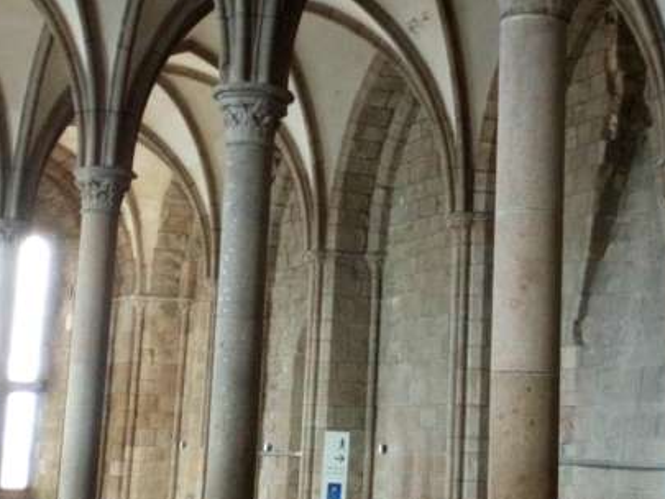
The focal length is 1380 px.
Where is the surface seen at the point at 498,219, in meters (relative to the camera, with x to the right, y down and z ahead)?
(0.92, -0.17, 7.55)

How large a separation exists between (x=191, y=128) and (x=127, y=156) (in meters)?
8.14

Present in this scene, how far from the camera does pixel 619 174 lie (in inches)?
593

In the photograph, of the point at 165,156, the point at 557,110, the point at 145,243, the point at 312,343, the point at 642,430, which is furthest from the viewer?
the point at 145,243

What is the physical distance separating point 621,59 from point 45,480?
1777cm

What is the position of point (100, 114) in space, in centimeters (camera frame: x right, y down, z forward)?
(-240, -142, 1476)

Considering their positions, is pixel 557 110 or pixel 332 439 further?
pixel 332 439

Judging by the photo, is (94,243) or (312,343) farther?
(312,343)

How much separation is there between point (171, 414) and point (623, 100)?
1638 cm

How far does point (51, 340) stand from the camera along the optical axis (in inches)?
1136

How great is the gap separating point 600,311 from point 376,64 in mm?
5591

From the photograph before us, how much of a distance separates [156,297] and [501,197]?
21.8 meters

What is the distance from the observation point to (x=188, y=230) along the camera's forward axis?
2892cm

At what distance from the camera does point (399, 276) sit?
65.6ft

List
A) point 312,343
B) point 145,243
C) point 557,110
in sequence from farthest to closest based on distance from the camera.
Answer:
point 145,243, point 312,343, point 557,110

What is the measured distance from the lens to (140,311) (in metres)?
28.7

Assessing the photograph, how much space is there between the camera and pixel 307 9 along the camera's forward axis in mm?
18014

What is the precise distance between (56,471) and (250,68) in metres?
18.9

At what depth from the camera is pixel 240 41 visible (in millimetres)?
11139

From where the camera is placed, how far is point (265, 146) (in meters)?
11.1

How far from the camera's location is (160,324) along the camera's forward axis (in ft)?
94.8

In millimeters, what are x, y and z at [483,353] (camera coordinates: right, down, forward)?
(1841, 1267, 16688)
